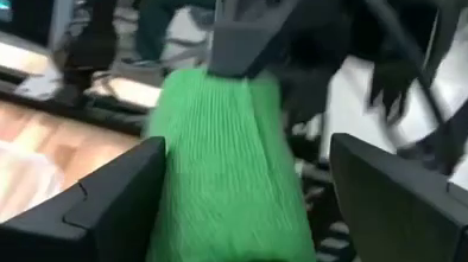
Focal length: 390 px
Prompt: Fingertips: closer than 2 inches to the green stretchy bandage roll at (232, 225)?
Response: yes

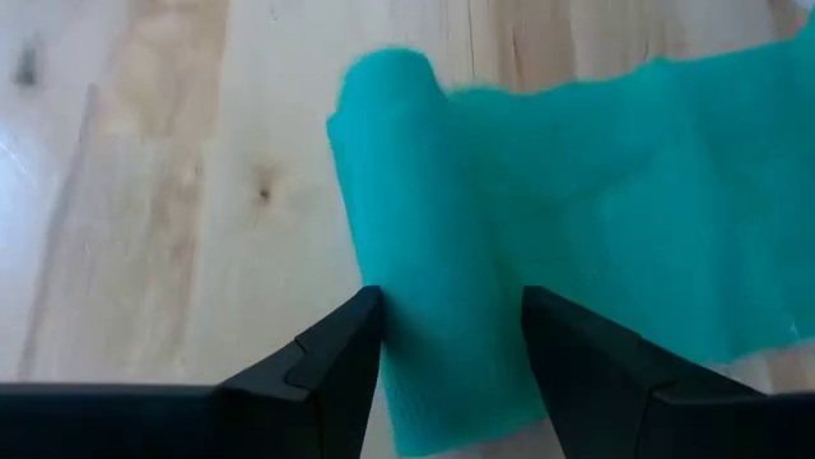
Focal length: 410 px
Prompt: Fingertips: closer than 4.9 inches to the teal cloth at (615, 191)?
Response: yes

